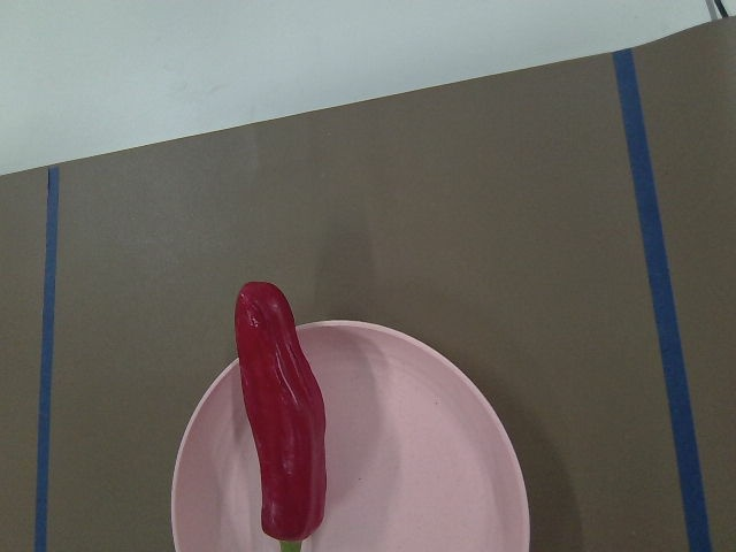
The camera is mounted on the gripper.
**Question:** Give the depth of the spot at pixel (219, 151) relative to the camera.
1) 20.7 cm 2) 68.1 cm 3) 37.6 cm 4) 123.4 cm
**Answer:** 3) 37.6 cm

**Question:** how far is it the spot at pixel (695, 107) to the spot at pixel (613, 84)
1) 11.4 cm 2) 4.5 cm 3) 7.1 cm
**Answer:** 2) 4.5 cm

**Question:** Depth-wise, which is further back, the spot at pixel (605, 460) or the spot at pixel (460, 50)?
1) the spot at pixel (605, 460) 2) the spot at pixel (460, 50)
**Answer:** 2) the spot at pixel (460, 50)

**Question:** Please tell me the depth of the spot at pixel (288, 384) as seen from the camera.
1) 27.8 cm 2) 10.7 cm 3) 17.3 cm
**Answer:** 1) 27.8 cm

